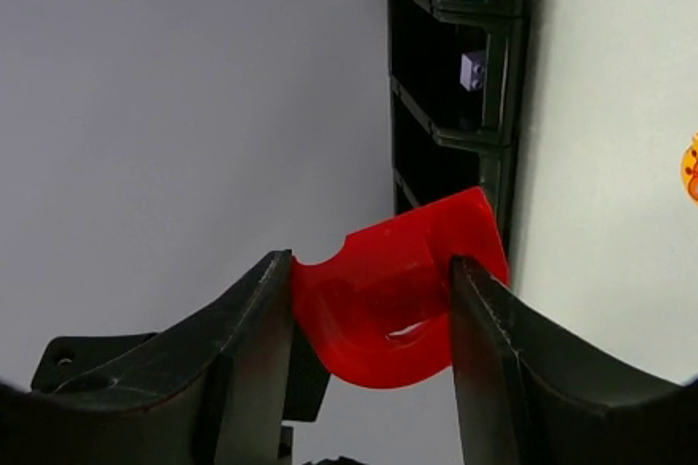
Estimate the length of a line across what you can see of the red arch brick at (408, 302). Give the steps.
Real span ≈ 3.8 cm
Opposite edges: (378, 224), (436, 373)
Apparent span = sqrt((436 - 378)^2 + (373 - 224)^2) = 160 px
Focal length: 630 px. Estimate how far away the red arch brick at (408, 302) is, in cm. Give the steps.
Distance = focal length * real span / apparent span = 630 * 3.8 / 160 = 15.0 cm
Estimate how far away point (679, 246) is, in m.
0.409
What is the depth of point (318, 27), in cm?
84.7
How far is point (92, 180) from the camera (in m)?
0.766
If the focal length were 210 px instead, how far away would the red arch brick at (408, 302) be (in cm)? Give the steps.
Distance = focal length * real span / apparent span = 210 * 3.8 / 160 = 5.0 cm
